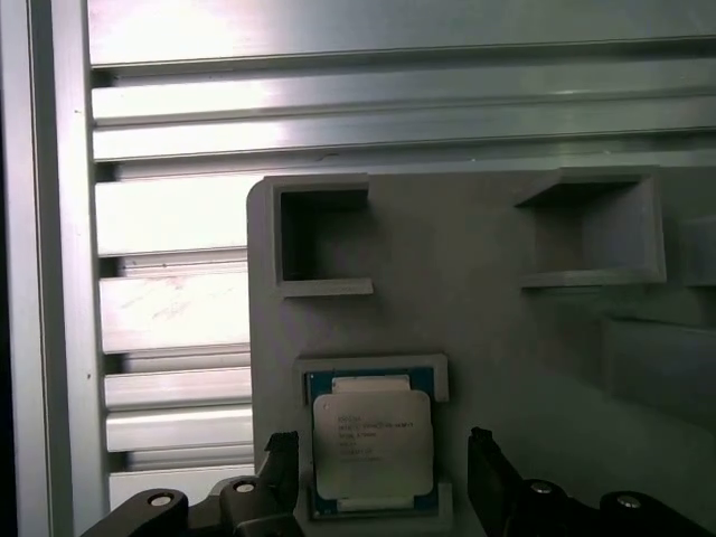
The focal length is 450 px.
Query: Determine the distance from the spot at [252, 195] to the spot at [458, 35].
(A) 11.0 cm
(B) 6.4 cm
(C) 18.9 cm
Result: A
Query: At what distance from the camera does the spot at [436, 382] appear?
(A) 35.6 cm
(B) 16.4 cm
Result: B
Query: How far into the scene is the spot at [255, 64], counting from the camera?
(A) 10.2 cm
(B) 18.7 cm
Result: B
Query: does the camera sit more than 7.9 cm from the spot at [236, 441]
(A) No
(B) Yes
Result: B
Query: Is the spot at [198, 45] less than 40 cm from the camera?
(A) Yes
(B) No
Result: A
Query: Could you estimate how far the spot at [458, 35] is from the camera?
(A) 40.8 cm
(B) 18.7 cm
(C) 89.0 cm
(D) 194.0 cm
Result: B
